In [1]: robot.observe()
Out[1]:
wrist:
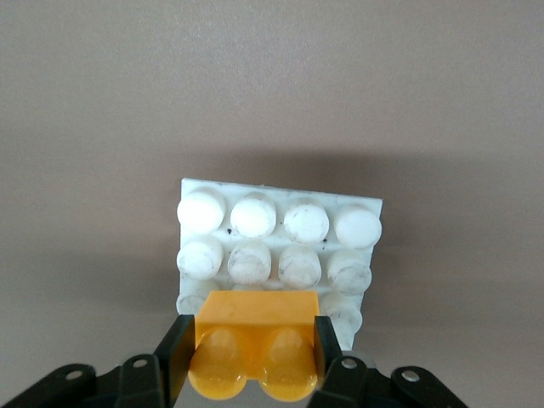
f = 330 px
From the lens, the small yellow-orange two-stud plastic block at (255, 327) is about 15 cm away.
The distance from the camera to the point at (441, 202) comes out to 22 cm.
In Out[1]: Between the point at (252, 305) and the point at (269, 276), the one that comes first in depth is the point at (252, 305).
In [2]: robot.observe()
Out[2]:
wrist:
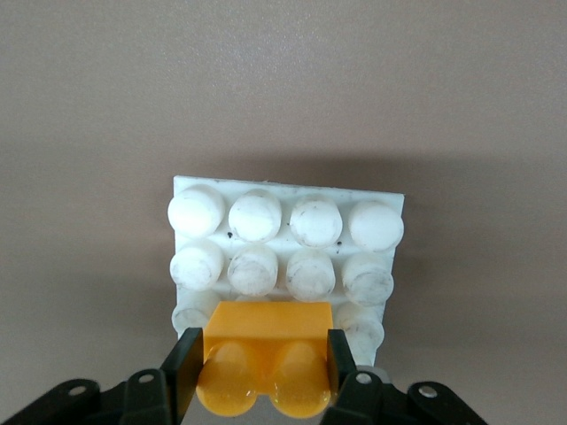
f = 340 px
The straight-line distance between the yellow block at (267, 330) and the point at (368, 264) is 7 cm.
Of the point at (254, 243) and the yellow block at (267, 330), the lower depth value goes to the yellow block at (267, 330).
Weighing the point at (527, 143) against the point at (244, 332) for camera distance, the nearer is the point at (244, 332).
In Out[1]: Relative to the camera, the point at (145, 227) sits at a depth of 22 cm.
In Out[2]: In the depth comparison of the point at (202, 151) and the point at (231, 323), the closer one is the point at (231, 323).
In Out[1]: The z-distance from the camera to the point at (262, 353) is 15 cm.
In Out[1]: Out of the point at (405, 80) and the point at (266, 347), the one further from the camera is the point at (405, 80).
